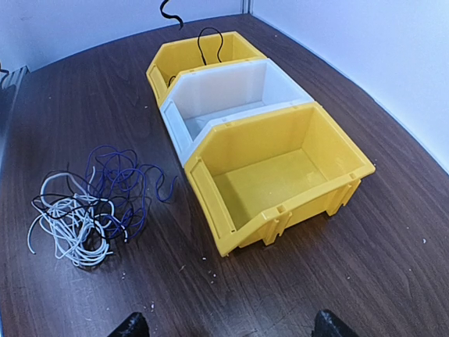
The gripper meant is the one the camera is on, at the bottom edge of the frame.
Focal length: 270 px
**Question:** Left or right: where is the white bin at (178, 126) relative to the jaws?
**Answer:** left

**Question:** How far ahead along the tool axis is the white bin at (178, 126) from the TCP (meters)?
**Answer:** 0.277 meters

